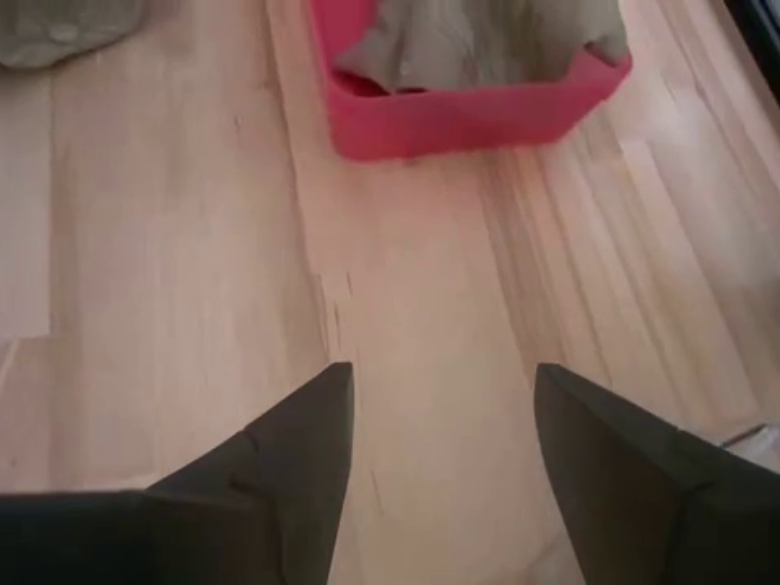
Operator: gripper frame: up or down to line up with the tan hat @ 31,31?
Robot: In the end effector's frame, pointing straight at the tan hat @ 31,31 requires the gripper to move up.
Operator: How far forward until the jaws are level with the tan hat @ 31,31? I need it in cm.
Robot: The fingertips would draw level with the tan hat @ 31,31 after a forward move of 26.4 centimeters.
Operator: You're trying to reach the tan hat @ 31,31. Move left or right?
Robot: With the gripper as reference, the tan hat @ 31,31 sits to the left.
